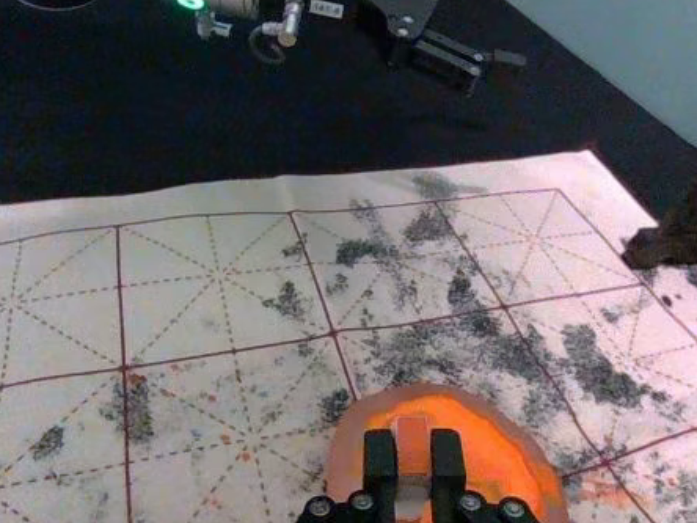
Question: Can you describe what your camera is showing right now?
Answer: My gripper is holding a small block over a round orange area, with a stained white sheet printed with a red grid beneath it and a black surface with some equipment behind.

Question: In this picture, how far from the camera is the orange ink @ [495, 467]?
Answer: 24.7 cm

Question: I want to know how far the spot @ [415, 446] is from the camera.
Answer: 15.1 cm

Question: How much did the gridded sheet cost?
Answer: I can't tell its price from here.

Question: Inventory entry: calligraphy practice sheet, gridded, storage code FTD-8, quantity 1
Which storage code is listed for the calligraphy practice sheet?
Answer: The storage code listed is FTD-8.

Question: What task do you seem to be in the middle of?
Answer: I seem to be using a small block held in my gripper as a stamp, with orange ink and a gridded sheet.

